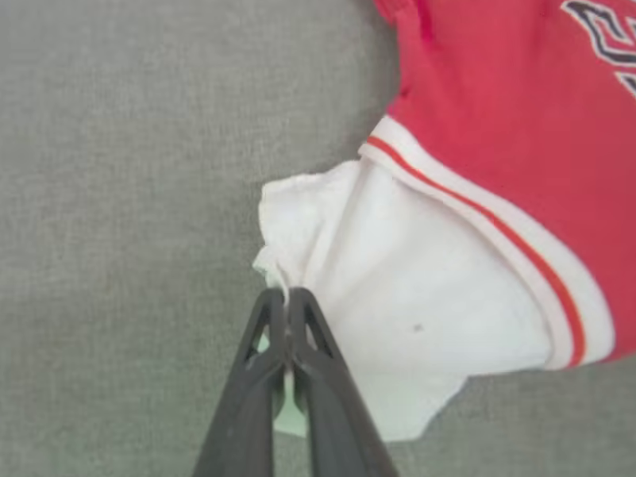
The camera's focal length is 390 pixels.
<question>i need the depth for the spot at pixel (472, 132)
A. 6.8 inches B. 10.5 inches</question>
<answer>A.</answer>
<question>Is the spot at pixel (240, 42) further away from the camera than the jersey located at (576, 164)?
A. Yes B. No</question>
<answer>A.</answer>
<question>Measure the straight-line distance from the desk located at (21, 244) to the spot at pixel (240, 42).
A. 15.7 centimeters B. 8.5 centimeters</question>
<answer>A.</answer>
